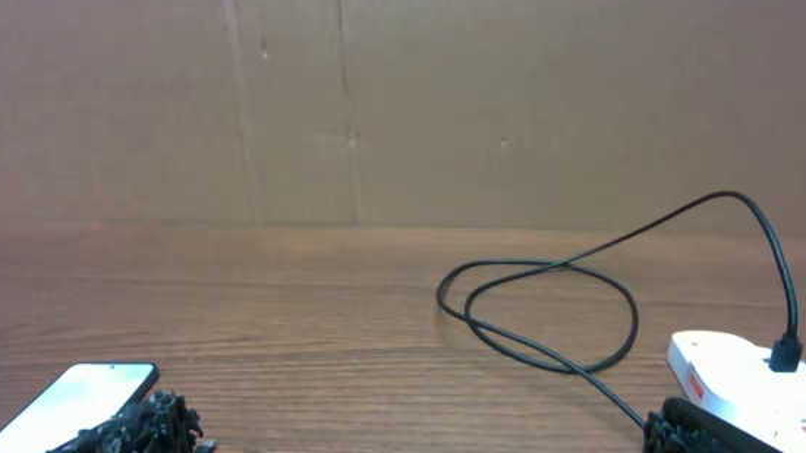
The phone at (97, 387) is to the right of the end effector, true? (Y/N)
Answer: N
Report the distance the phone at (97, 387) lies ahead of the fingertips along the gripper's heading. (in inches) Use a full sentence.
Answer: Projected onto the approach axis, the distance from the fingertips to the phone at (97, 387) comes to 8.3 inches.
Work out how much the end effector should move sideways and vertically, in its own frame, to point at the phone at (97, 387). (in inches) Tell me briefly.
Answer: Move 10.0 inches left and 7.0 inches down.
